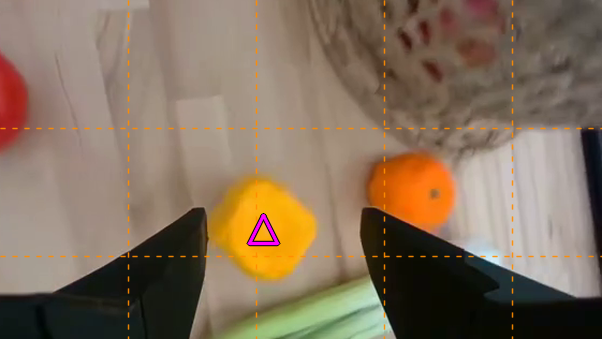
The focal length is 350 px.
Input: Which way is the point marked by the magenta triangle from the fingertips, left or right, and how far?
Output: 0.7 centimeters left
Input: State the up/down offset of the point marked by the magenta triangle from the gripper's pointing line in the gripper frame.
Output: 7.2 centimeters down
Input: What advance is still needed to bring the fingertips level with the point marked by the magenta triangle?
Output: around 11.3 centimeters
